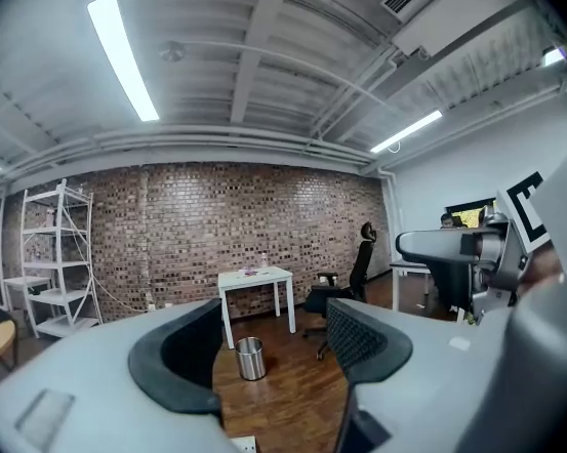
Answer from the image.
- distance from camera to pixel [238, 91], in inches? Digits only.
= 49.4
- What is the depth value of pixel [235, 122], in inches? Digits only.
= 67.3
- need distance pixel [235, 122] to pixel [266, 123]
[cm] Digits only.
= 64.6
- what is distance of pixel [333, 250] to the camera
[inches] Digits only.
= 106.2
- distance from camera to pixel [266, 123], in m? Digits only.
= 2.171
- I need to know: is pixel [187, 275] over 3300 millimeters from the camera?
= no
